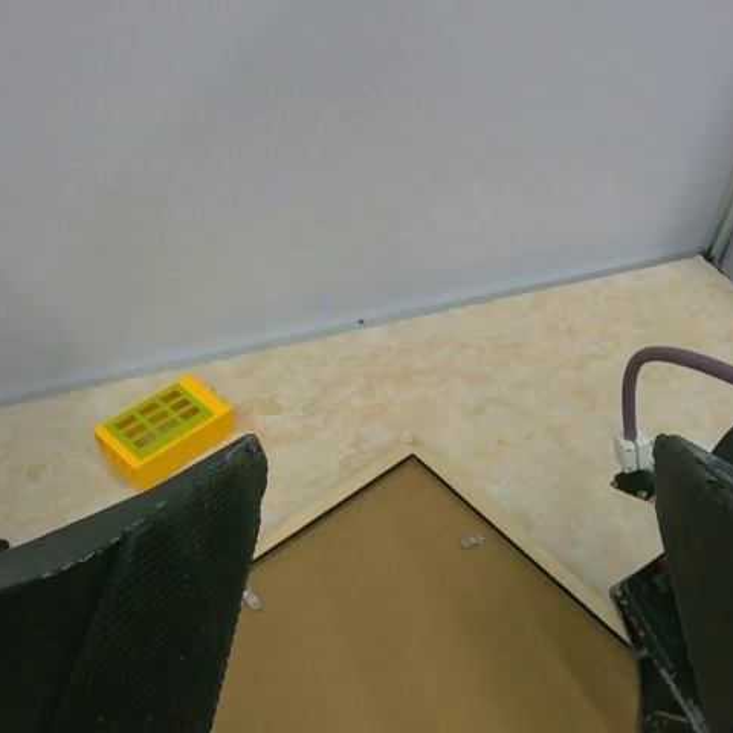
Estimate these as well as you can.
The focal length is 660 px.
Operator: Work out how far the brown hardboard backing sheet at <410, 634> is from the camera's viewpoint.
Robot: around 49.1cm
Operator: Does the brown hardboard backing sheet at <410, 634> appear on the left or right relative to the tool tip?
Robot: left
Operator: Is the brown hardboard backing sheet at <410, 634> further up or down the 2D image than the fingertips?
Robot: down
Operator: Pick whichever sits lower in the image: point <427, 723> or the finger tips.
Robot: point <427, 723>
